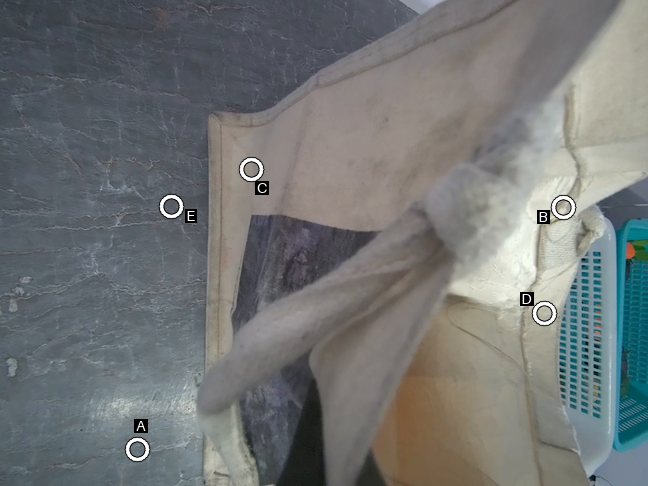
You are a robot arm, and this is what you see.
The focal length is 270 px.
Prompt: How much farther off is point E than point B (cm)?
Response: 7.4 centimetres.

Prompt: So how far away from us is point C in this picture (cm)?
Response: 29.2 centimetres.

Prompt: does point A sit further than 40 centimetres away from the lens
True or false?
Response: False.

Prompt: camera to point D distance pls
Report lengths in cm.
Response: 25.2 centimetres.

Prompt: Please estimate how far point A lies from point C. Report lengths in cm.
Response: 28.3 centimetres.

